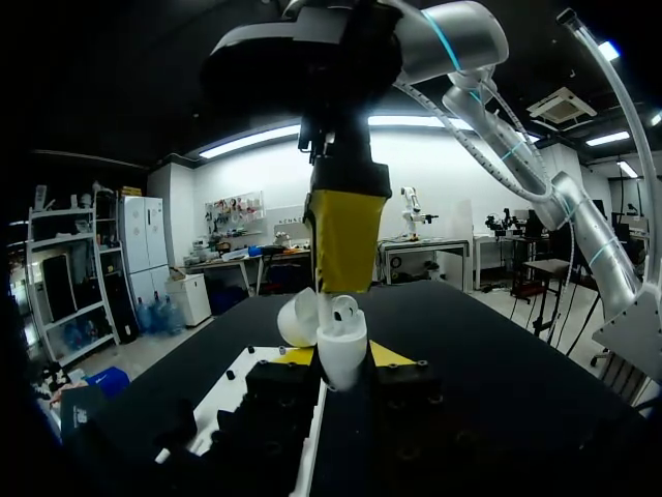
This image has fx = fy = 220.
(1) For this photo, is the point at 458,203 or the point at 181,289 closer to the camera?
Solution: The point at 181,289 sits closer.
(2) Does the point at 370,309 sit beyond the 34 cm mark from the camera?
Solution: Yes
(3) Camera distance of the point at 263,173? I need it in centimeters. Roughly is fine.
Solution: That's 307 cm.
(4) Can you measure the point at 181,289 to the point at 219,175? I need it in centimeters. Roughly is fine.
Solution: ~209 cm
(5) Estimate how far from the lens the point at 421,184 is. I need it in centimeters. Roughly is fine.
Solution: Close to 296 cm.
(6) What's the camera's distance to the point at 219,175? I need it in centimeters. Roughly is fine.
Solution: Estimated at 310 cm.
